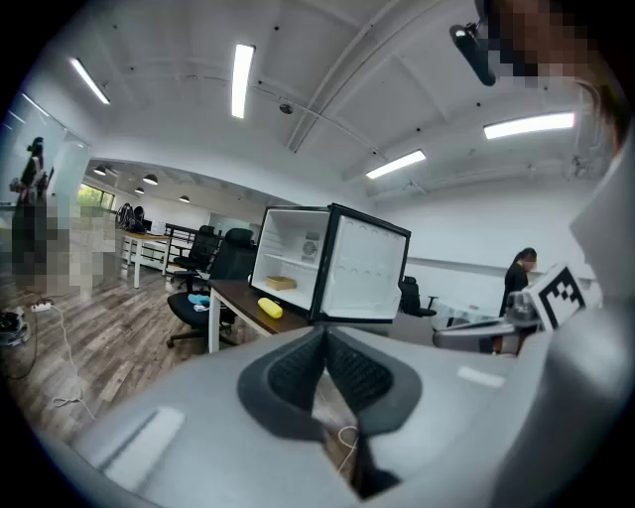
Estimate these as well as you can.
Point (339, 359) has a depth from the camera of 9 centimeters.
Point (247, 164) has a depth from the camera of 287 centimeters.
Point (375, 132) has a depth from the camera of 221 centimeters.
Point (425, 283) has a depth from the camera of 320 centimeters.
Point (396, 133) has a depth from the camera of 208 centimeters.
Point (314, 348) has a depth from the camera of 9 centimeters.
